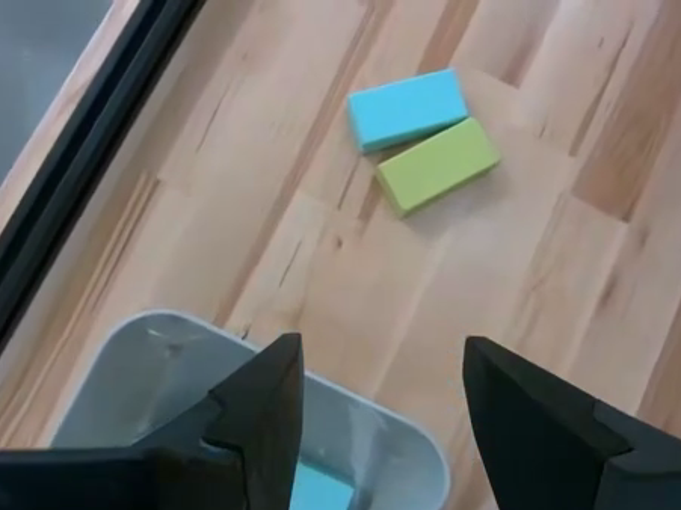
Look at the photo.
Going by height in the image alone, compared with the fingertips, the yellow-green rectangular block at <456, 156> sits higher.
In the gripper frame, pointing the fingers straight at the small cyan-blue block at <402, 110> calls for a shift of 0.016 m right and 0.049 m up.
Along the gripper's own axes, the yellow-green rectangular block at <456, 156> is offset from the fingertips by 0.045 m right, 0.026 m up and 0.173 m forward.
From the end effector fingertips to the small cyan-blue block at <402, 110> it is 0.189 m.
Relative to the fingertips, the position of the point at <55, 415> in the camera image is lower.
